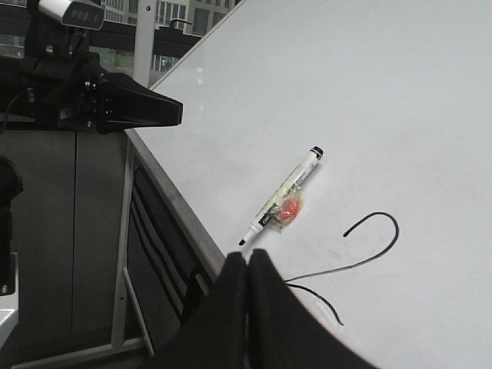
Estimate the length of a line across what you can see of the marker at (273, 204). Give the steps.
Real size ≈ 13.8 cm
Endpoints: (240, 244), (320, 149)
Apparent size = √((320 - 240)² + (244 - 149)²) = 124 px
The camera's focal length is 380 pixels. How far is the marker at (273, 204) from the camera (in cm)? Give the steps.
Distance from the camera = focal length × real size / apparent size = 380 × 13.8 / 124 = 42.3 cm
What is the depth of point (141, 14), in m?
0.779
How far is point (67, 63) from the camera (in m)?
0.334
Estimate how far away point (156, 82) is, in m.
0.870
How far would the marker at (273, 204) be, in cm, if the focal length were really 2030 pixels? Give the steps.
Distance from the camera = focal length × real size / apparent size = 2030 × 13.8 / 124 = 225.9 cm
